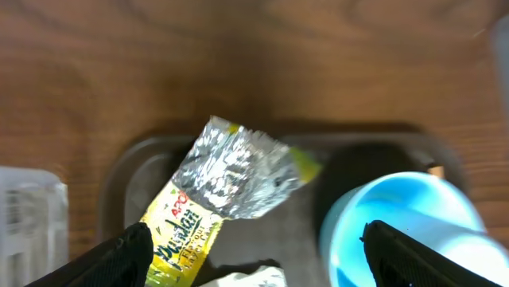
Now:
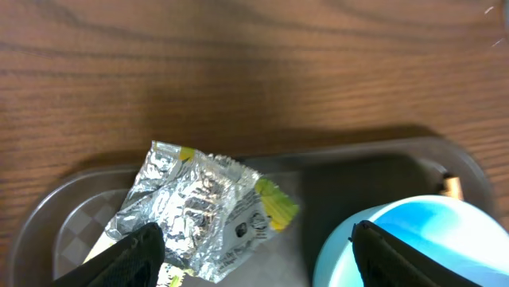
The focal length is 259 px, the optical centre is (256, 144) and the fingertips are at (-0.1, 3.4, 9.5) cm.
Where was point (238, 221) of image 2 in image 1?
[275, 175]
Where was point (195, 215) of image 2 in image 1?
[233, 177]
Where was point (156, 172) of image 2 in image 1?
[210, 140]
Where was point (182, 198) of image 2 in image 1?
[225, 163]
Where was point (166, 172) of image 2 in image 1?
[217, 141]
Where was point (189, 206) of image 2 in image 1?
[230, 170]
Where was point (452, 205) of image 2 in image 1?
[435, 183]
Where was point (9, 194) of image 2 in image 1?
[93, 151]
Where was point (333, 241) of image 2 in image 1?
[339, 203]
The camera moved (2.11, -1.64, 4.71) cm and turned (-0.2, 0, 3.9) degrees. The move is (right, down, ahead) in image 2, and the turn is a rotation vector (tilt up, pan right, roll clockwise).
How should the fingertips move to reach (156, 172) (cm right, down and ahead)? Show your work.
In image 1: (210, 140)
Lens distortion: small
Corrected for the turn = (210, 140) rotated by (0.2, 0, -3.9) degrees = (210, 142)
Disparity in x = 210 - 156 = 54 px
Pixels from centre = 210 - 256 = -46 px
Depth = (focal length · move right - pixels from centre · move ahead) / disparity = (259 · 2.11 - (-46) · 4.71) / 54 = (546.49 - (-216.66)) / 54 = 763.15 / 54 = 14.1 cm
Right of the camera = (x - centre x) · depth / focal length = (156 - 256) · 14.1 / 259 = -5.4 cm
Down from the camera = (y - centre y) · depth / focal length = (172 - 144) · 14.1 / 259 = 1.5 cm
Offset = (right, down, depth) - fingertips = (-5.4, 1.5, 14.1) - (-0.1, 3.4, 9.5) = (-5.3, -1.9, 4.6) cm
Between the fingers? no
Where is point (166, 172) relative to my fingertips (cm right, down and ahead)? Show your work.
In image 1: (217, 141)
Lens distortion: small
Corrected for the turn = (217, 141) rotated by (0.2, 0, -3.9) degrees = (217, 143)
Disparity in x = 217 - 166 = 51 px
Pixels from centre = 217 - 256 = -39 px
Depth = (focal length · move right - pixels from centre · move ahead) / disparity = (259 · 2.11 - (-39) · 4.71) / 51 = (546.49 - (-183.69)) / 51 = 730.18 / 51 = 14.3 cm
Right of the camera = (x - centre x) · depth / focal length = (166 - 256) · 14.3 / 259 = -5.0 cm
Down from the camera = (y - centre y) · depth / focal length = (172 - 144) · 14.3 / 259 = 1.5 cm
Offset = (right, down, depth) - fingertips = (-5.0, 1.5, 14.3) - (-0.1, 3.4, 9.5) = (-4.9, -1.9, 4.8) cm
Between the fingers? no
